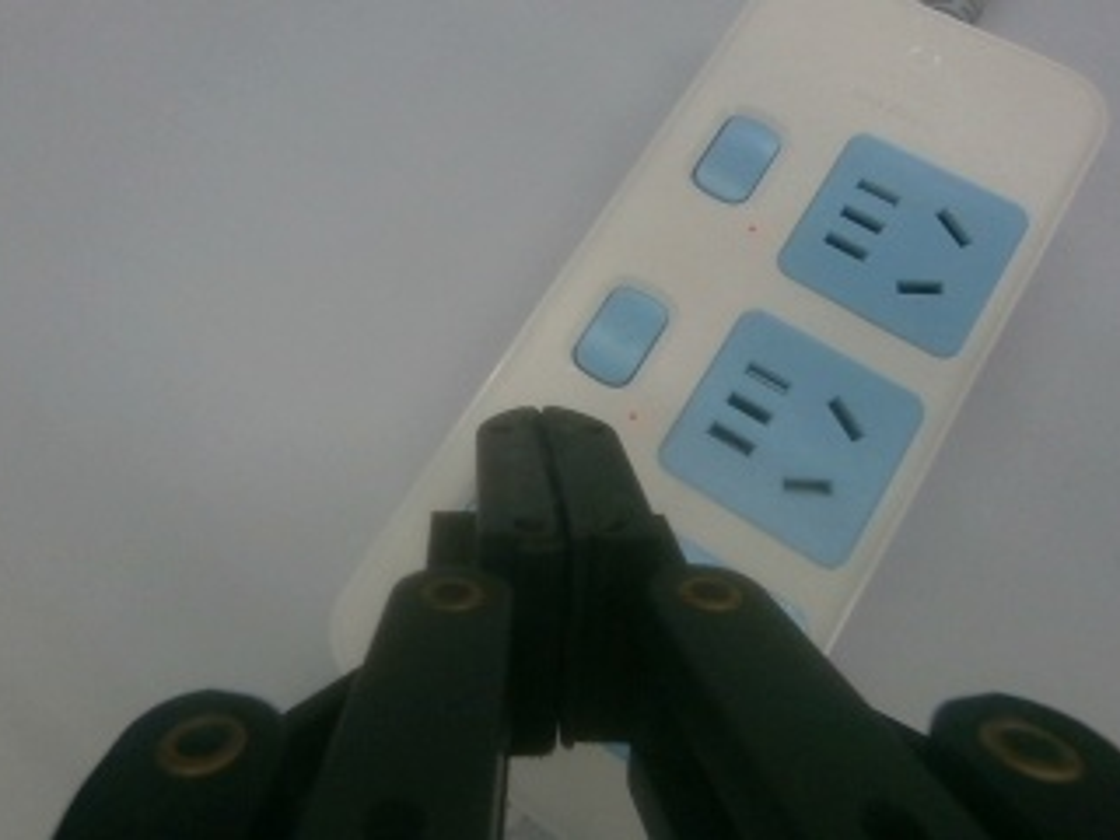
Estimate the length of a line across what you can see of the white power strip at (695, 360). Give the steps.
Real span ≈ 7.0 cm
Opposite edges: (565, 271), (906, 505)
Span in pixels = √((906 - 565)² + (505 - 271)²) = 414 px
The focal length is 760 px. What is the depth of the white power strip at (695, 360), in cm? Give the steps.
Depth = focal length · real span / span in pixels = 760 · 7.0 / 414 = 12.9 cm
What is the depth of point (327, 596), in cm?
15.6
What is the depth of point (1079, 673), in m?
0.146
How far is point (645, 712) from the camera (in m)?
0.073
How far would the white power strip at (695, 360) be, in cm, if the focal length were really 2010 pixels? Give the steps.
Depth = focal length · real span / span in pixels = 2010 · 7.0 / 414 = 34.0 cm
